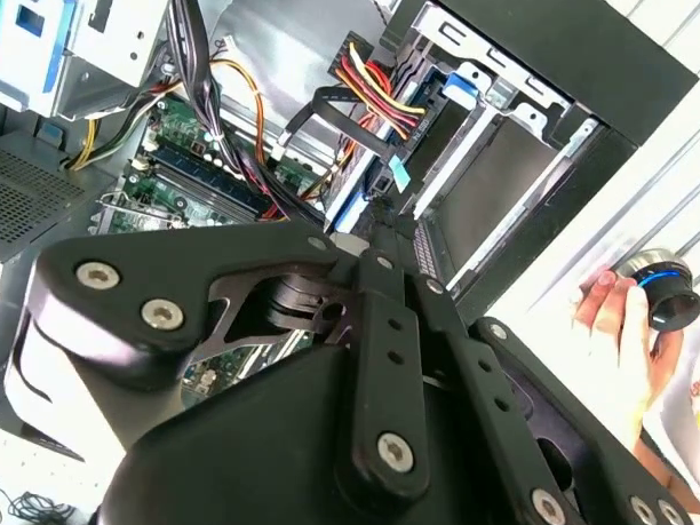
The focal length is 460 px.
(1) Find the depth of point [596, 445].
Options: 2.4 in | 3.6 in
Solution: 3.6 in
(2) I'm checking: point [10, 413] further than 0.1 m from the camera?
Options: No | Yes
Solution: Yes
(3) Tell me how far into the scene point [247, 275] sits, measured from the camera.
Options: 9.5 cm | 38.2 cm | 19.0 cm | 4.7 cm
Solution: 9.5 cm
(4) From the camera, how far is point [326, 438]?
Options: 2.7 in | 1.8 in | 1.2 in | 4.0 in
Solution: 2.7 in
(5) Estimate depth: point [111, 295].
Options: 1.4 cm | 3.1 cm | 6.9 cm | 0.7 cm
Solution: 6.9 cm
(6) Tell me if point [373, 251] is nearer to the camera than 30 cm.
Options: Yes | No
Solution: Yes
